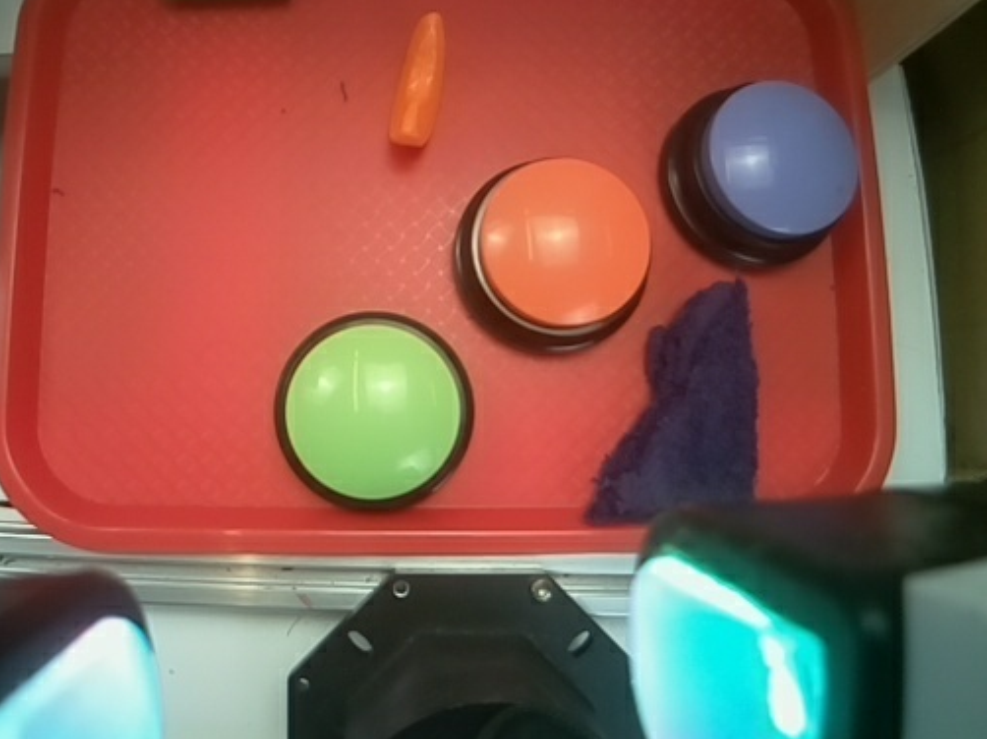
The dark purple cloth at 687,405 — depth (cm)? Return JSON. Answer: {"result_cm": 27.4}
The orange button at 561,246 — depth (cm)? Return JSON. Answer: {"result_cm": 26.4}
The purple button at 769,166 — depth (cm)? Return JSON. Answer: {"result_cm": 27.0}
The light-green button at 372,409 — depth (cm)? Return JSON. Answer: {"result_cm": 25.7}
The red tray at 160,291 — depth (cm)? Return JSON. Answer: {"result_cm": 29.4}
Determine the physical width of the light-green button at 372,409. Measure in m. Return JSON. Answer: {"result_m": 0.079}
